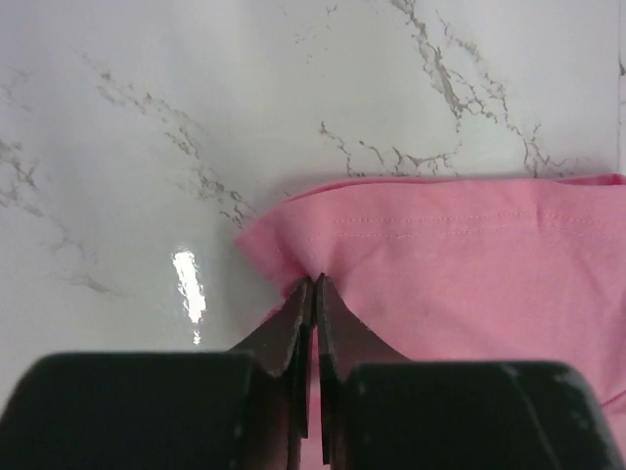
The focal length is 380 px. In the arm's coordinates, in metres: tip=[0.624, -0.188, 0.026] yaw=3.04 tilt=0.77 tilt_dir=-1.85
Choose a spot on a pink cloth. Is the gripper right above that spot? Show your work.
Pink cloth: at (479, 268)
Where the gripper would land: (313, 282)
Offset right in the image ≈ 0.070 m
Offset up in the image ≈ 0.003 m
Image right, in the arm's axes = (cos(yaw), sin(yaw)) = (cos(3.04), sin(3.04)) = (-0.995, 0.101)
Image up, in the arm's axes = (-sin(yaw), cos(yaw)) = (-0.101, -0.995)
Move = offset right × image right + offset up × image up = 0.070 × (-0.995, 0.101) + 0.003 × (-0.101, -0.995) = (-0.070, 0.004) m
New position = tip + move = (0.624, -0.188) + (-0.070, 0.004) = (0.554, -0.184) m
Length of the move = √((-0.070)² + 0.004²) = 0.070 m
Lined up (within 0.02 m)? 0.070 ≥ 0.02, so no
